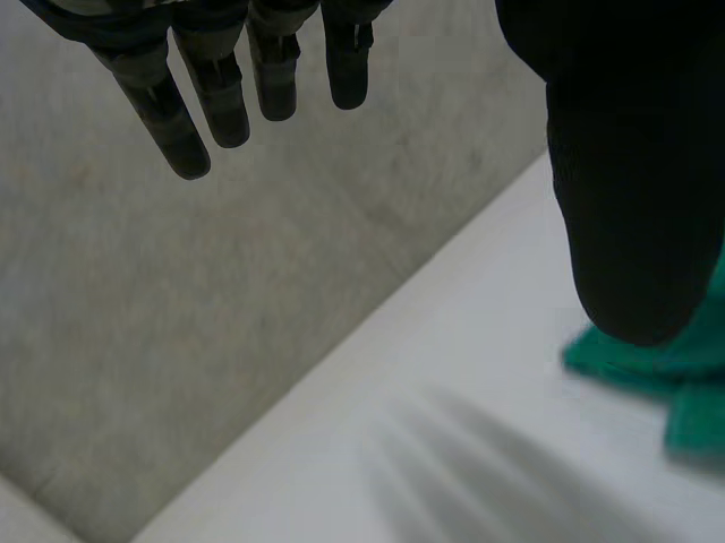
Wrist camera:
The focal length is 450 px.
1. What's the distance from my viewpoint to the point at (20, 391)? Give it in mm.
559
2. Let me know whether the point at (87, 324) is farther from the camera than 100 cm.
No.
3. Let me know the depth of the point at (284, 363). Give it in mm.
647
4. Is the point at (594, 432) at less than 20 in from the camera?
Yes.
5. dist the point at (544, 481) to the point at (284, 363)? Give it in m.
0.450
